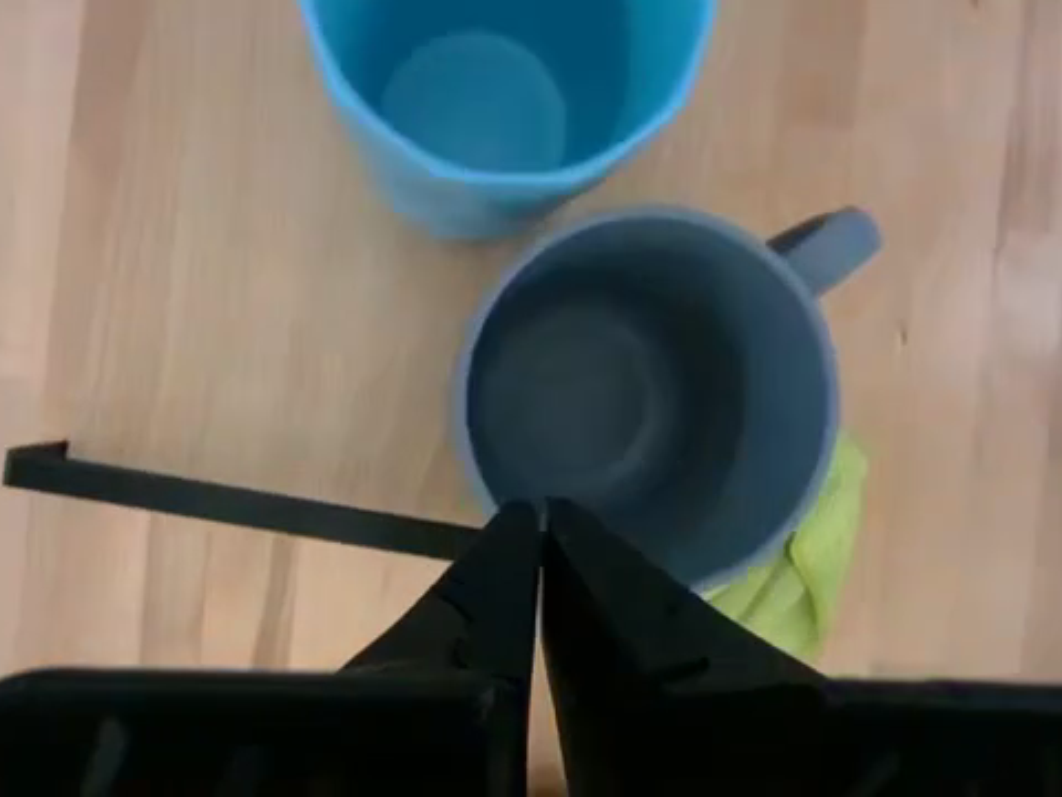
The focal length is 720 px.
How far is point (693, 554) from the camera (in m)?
0.17
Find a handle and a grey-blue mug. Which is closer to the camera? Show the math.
Handle: at (826, 244), depth ~ 17.2 cm
Grey-blue mug: at (649, 373), depth ~ 23.6 cm
Compare the depths: 17.2 < 23.6
Closer: handle
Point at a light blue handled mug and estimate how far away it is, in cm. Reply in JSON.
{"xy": [501, 96], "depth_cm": 24.0}
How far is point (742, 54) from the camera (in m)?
0.40
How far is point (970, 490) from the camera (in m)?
0.41
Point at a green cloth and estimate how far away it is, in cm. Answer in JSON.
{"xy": [782, 598], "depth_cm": 38.3}
